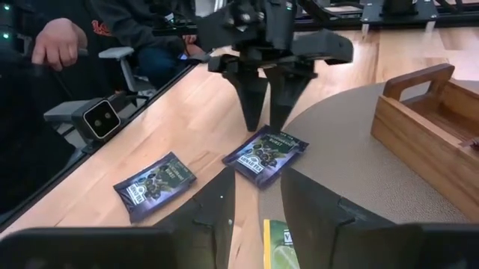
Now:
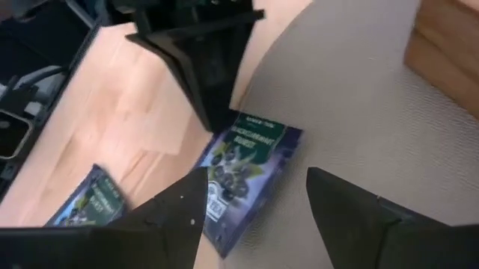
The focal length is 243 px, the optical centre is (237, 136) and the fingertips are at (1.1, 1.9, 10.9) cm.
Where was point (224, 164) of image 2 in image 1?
[262, 149]
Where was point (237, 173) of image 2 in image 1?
[270, 155]
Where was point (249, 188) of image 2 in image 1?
[277, 163]
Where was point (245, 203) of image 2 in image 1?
[274, 168]
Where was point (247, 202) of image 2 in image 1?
[275, 168]
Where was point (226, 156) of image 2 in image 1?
[264, 146]
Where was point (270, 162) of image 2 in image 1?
[289, 154]
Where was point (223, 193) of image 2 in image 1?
[261, 162]
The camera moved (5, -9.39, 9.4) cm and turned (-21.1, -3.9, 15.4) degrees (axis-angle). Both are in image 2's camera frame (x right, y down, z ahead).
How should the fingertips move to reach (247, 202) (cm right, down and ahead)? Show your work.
In image 1: (275, 168)
Lens distortion: small
With the camera's turn undone = (275, 168) rotated by (21.1, 3.9, -15.4) degrees = (289, 64)
Shift in y = 64 - 202 = -138 px
Pixels from centre = 64 - 136 = -72 px
Depth = (focal length * move down - pixels from centre * move ahead) / shift = (243 * (-9.39) - (-72) * 9.4) / (-138) = (-2281.77 - (-676.8)) / (-138) = -1604.97 / (-138) = 11.6 cm
Right of the camera = (x - centre x) * depth / focal length = (247 - 237) * 11.6 / 243 = 0.5 cm
Down from the camera = (y - centre y) * depth / focal length = (202 - 136) * 11.6 / 243 = 3.2 cm
From the fingertips = (right, down, depth) - fingertips = (0.5, 3.2, 11.6) - (1.1, 1.9, 10.9) = (-0.6, 1.3, 0.7) cm
Between the fingers? maybe
